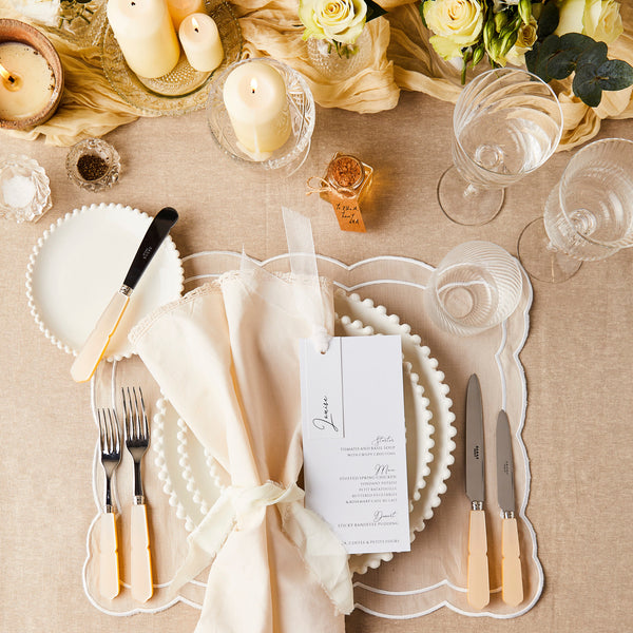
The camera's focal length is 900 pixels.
Depth to the white scalloped placemat, please.
[A] 59.9 cm [B] 87.0 cm [C] 126.3 cm
[B] 87.0 cm

Say the depth of the steak knife located at <477, 498>.
[A] 53.5 cm [B] 138.5 cm [C] 86.1 cm
[C] 86.1 cm

Is point <122, 211> at less than 52 cm from the camera?
[A] No [B] Yes
[A] No

How long would a straight line from the dinner fork located at <138, 505> to the white beaded rim plate located at <422, 436> be?
[A] 53.4 cm [B] 28.4 cm
[B] 28.4 cm

How far back from the lens is the folded linen napkin?
[A] 17.5 cm [B] 37.9 cm [C] 81.8 cm
[C] 81.8 cm

Can you estimate how far the folded linen napkin located at <256, 452> is from the steak knife located at <477, 498>?
[A] 14.2 cm [B] 9.2 cm [C] 21.8 cm
[C] 21.8 cm

How far is point <574, 0> to the white scalloped placemat located at <448, 517>?
[A] 127.1 cm [B] 78.5 cm [C] 48.5 cm
[C] 48.5 cm

